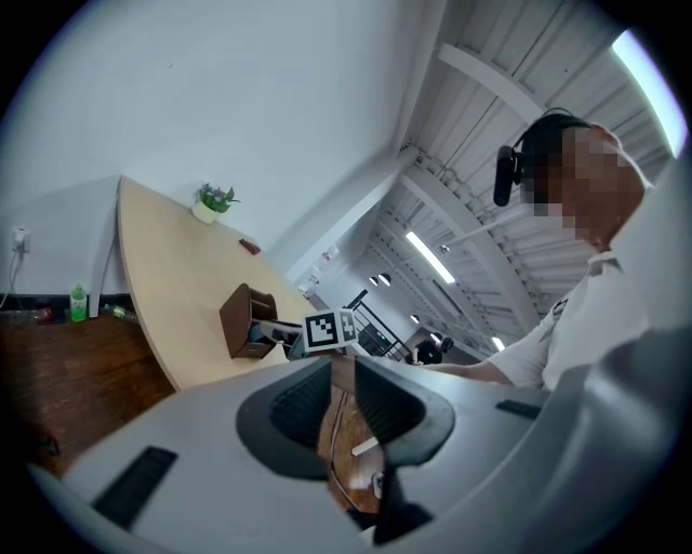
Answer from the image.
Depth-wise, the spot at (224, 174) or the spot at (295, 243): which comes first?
The spot at (224, 174)

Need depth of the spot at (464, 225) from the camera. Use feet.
5 feet

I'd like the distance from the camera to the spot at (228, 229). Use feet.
3 feet

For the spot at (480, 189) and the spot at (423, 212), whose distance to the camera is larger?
The spot at (423, 212)

